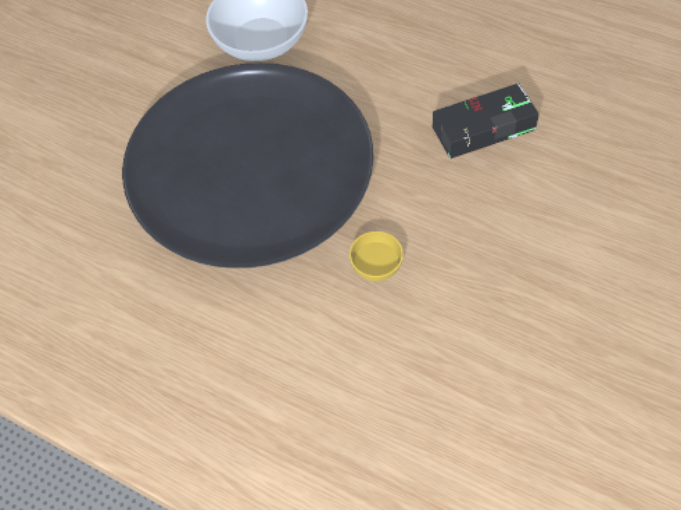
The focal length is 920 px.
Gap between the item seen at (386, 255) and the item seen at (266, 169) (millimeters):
18
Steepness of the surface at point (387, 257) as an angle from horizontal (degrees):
1
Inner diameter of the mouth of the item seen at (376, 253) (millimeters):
48
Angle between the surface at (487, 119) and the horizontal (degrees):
0
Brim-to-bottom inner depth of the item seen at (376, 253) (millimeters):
13
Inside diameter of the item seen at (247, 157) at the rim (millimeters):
252
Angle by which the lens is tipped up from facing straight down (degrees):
31
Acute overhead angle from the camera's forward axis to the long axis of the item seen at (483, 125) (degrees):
74
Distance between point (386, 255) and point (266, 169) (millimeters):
160
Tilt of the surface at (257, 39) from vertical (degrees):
90
